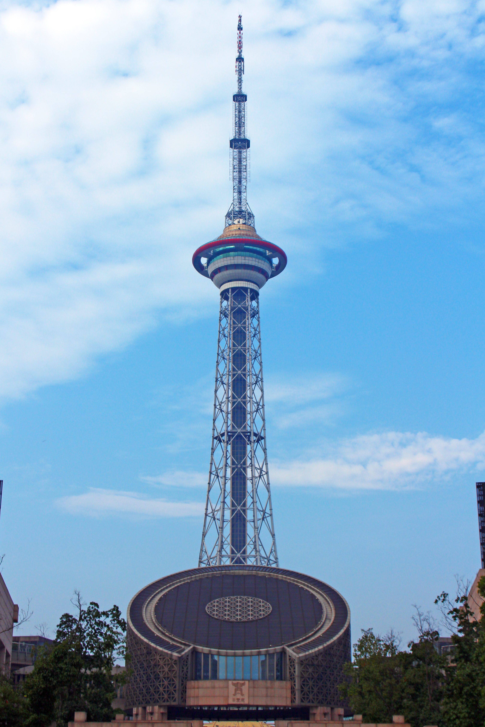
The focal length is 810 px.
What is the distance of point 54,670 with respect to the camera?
1906 inches

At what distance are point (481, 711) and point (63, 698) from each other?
86.7 feet

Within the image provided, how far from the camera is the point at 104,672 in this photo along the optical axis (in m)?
56.6

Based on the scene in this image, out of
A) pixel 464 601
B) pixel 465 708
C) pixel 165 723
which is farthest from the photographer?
pixel 464 601

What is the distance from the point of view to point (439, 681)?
66391mm

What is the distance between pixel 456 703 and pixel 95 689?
24.8m

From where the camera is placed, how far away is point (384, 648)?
66.3m

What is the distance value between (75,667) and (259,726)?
2983 cm

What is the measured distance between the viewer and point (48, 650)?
5565 centimetres

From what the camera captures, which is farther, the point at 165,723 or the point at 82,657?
the point at 82,657

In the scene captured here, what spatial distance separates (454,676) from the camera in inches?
2015

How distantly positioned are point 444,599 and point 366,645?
38.8 feet

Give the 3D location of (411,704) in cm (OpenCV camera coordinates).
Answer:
(1220, 2470, 5859)

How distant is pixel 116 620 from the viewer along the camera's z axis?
2247 inches

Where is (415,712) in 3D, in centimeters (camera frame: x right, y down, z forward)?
(1244, 2525, 5837)

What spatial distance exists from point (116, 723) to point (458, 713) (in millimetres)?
21396

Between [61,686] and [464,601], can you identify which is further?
[464,601]

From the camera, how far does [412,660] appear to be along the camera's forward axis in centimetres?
6043

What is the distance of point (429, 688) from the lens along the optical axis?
58.1 metres

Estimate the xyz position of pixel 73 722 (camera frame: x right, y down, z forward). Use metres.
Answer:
(-8.32, 17.67, 39.64)

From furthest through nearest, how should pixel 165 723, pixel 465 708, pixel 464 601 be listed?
pixel 464 601 > pixel 465 708 > pixel 165 723

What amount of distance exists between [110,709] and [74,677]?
32.8 ft
